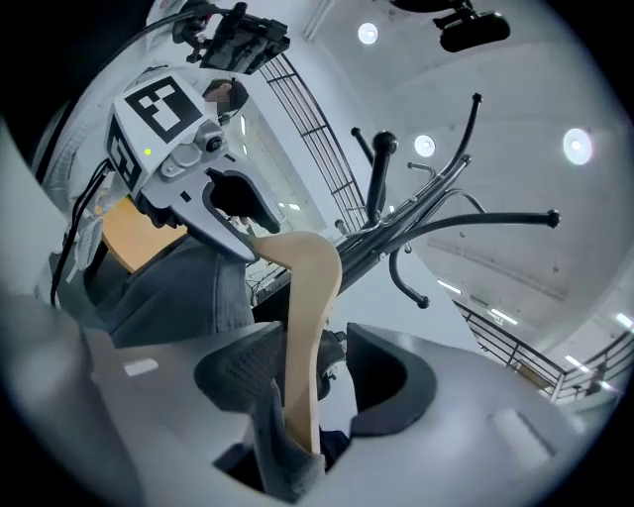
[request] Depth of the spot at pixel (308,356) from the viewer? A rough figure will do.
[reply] The estimated depth of the spot at pixel (308,356) from the camera is 91 mm.
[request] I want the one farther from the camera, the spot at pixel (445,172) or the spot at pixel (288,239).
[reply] Seen from the camera, of the spot at pixel (445,172) and the spot at pixel (288,239) the further one is the spot at pixel (445,172).
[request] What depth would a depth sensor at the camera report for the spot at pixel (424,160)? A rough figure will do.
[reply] Measured from the camera, the spot at pixel (424,160) is 2997 mm away.
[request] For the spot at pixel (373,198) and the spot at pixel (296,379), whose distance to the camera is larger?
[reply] Ranking the spot at pixel (373,198) and the spot at pixel (296,379) by depth, the farther comes out as the spot at pixel (373,198).
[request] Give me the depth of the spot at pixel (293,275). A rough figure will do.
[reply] The spot at pixel (293,275) is at a depth of 141 mm.
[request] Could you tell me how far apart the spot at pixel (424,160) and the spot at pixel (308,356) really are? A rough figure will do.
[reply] From the spot at pixel (424,160) to the spot at pixel (308,356) it is 4686 mm.
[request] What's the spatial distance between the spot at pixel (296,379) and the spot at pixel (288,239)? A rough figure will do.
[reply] The segment joining the spot at pixel (296,379) and the spot at pixel (288,239) has a length of 131 mm.
